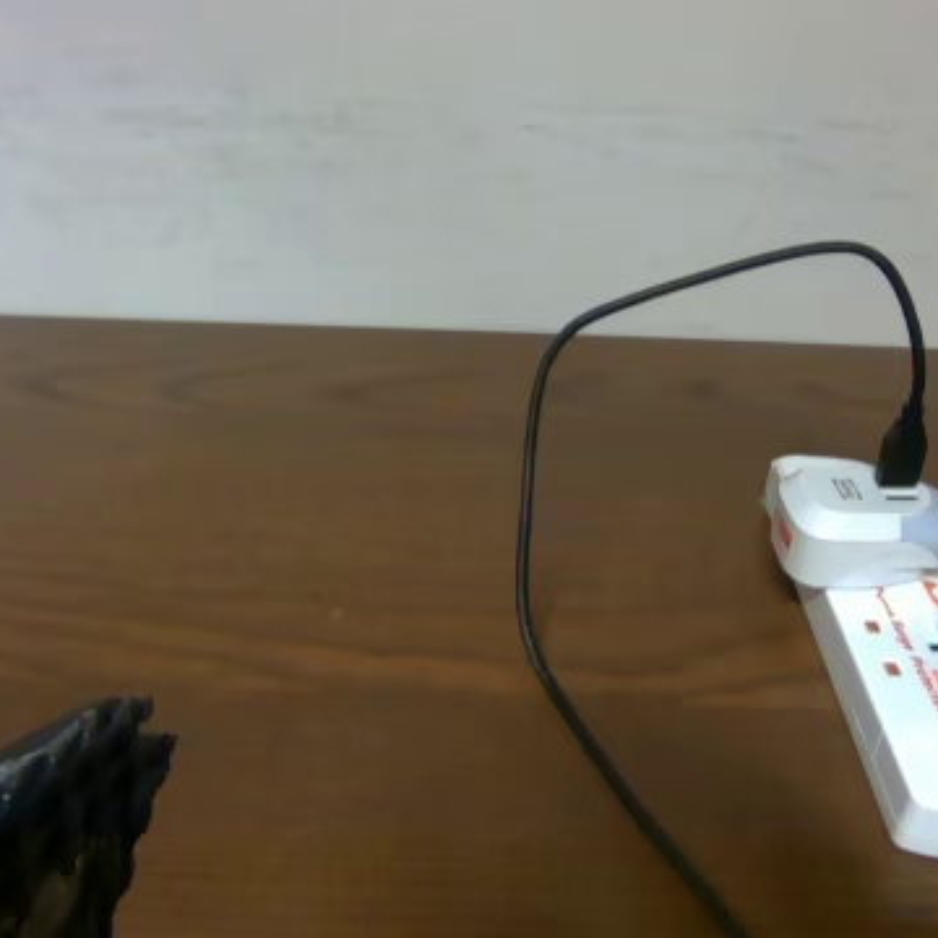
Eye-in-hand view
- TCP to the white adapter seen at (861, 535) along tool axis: 22 centimeters
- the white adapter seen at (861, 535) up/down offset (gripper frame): 9 centimeters down
